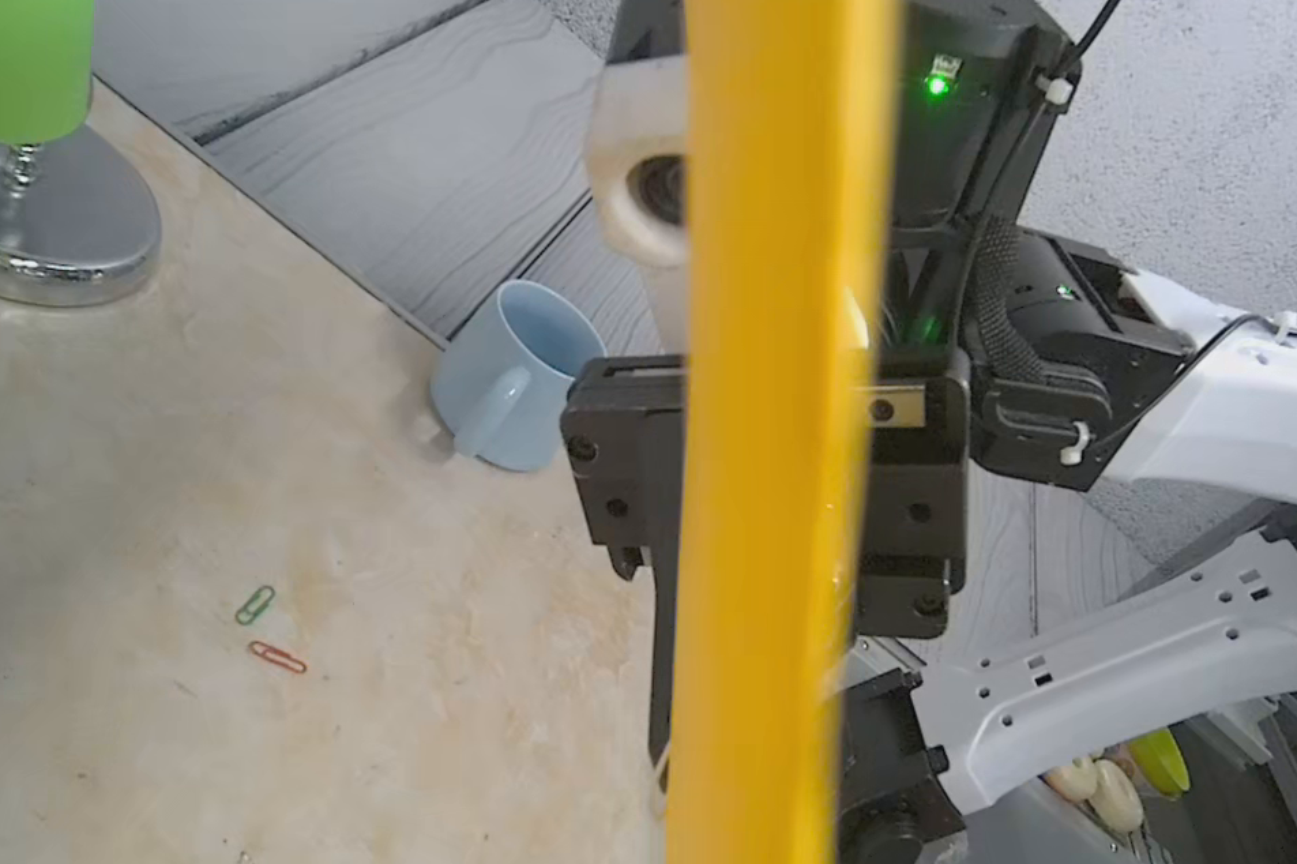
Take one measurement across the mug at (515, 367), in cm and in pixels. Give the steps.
Real span ≈ 12.5 cm
Endpoints: (473, 456), (552, 290)
Span in pixels = √((552 - 473)² + (456 - 290)²) = 184 px
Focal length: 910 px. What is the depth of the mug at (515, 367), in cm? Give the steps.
Depth = focal length · real span / span in pixels = 910 · 12.5 / 184 = 61.8 cm
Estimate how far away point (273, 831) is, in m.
0.393
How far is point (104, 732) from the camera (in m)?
0.372
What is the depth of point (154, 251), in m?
0.525
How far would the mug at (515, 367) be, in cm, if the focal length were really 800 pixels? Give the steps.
Depth = focal length · real span / span in pixels = 800 · 12.5 / 184 = 54.3 cm
